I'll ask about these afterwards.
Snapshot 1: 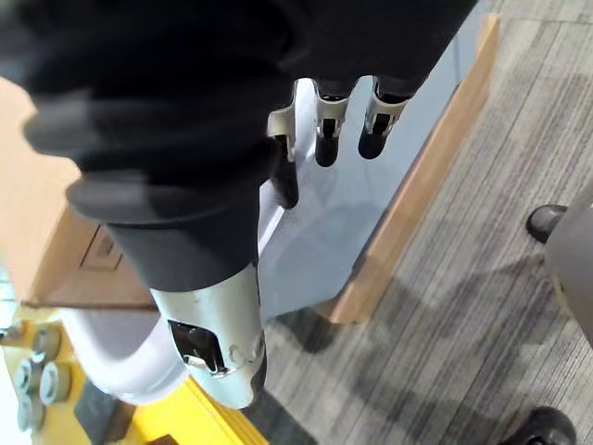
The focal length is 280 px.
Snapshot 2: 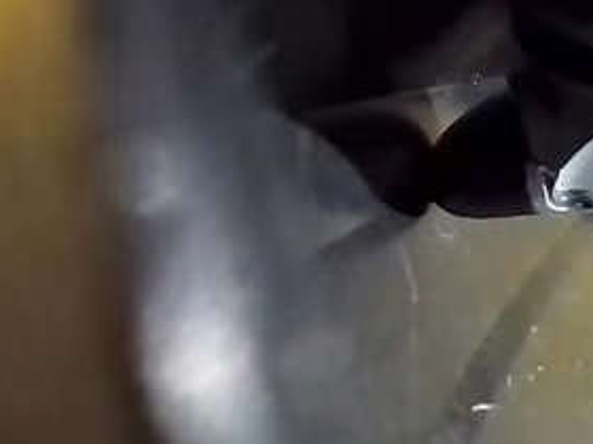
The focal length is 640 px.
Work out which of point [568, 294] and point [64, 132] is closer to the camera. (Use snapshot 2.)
Looking at point [568, 294] and point [64, 132], the camera sits closer to point [64, 132].
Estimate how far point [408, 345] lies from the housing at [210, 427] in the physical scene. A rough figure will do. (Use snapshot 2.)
The vector from the housing at [210, 427] to point [408, 345] has a length of 4 cm.
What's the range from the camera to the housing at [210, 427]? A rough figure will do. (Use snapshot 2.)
Measured from the camera, the housing at [210, 427] is 9 cm away.
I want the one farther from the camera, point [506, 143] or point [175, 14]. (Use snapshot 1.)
When point [506, 143] and point [175, 14] are compared by camera distance, the farther is point [506, 143].
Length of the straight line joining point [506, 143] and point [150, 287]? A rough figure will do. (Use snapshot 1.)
Straight-line distance, point [506, 143] to point [150, 287]: 65 cm.
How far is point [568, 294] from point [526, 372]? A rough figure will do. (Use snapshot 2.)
The 3D distance between point [568, 294] and point [526, 372] comes to 2 cm.
